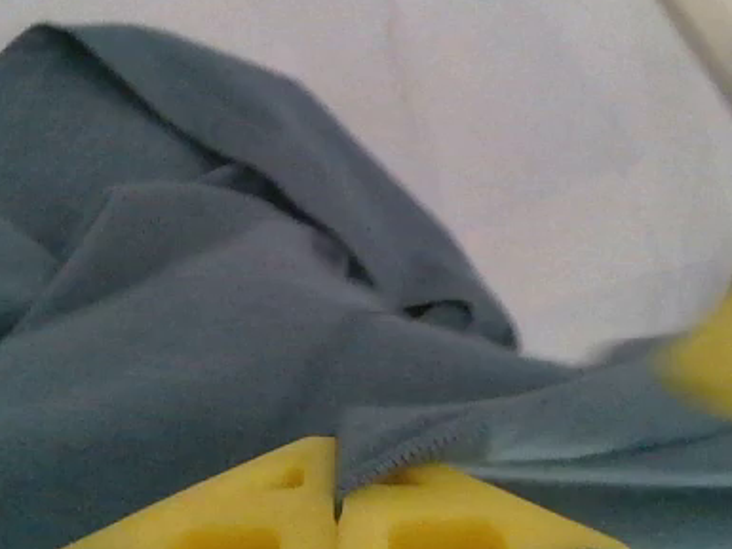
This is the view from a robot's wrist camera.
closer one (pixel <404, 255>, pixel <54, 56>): Pixel <54, 56>.
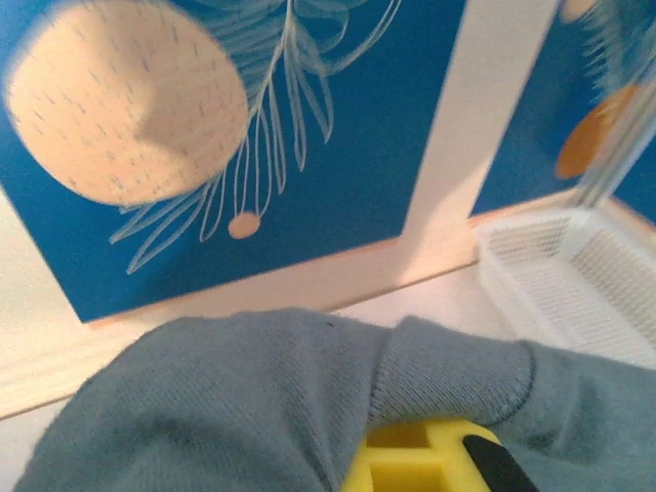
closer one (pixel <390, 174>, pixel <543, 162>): Pixel <390, 174>.
